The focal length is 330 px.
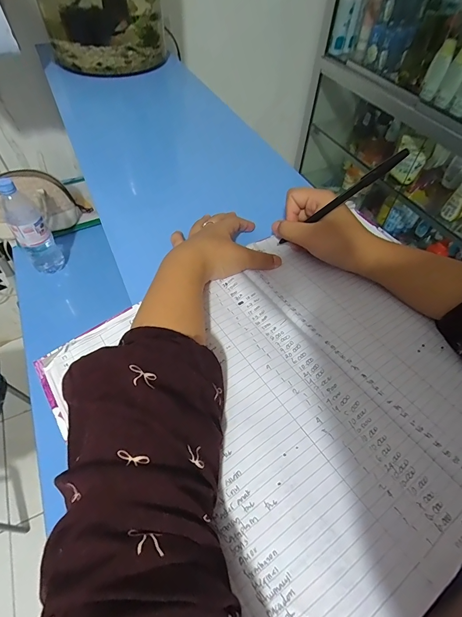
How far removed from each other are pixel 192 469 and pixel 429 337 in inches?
10.33

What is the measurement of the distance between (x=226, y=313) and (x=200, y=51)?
170.2 centimetres

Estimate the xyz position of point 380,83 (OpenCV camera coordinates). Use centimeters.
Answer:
(48.1, -72.3, 105.3)

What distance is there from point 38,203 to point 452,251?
1.255 meters

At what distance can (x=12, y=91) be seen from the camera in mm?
929

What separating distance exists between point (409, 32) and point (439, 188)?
1.724 ft

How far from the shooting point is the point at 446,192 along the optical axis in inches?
47.40

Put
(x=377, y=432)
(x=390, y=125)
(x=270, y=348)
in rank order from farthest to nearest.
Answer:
(x=390, y=125) > (x=270, y=348) > (x=377, y=432)

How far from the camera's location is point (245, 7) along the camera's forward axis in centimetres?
129.9

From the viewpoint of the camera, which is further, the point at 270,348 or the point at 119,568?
the point at 270,348

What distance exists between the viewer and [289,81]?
131.8 cm

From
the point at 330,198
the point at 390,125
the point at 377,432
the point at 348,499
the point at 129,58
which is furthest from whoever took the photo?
the point at 390,125

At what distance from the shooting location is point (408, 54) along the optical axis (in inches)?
44.45

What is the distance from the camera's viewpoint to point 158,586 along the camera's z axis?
0.147 meters

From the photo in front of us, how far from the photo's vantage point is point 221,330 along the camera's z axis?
294 millimetres

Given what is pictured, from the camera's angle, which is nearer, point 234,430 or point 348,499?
point 348,499

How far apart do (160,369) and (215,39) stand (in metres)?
1.738

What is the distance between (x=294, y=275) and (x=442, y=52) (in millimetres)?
1090

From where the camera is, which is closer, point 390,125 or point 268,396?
point 268,396

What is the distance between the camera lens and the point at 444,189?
1175 millimetres

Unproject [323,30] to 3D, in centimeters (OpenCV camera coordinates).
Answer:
(34.1, -102.5, 120.9)

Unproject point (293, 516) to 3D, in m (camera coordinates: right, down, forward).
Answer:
(0.040, 0.133, 0.209)

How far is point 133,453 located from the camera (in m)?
0.180
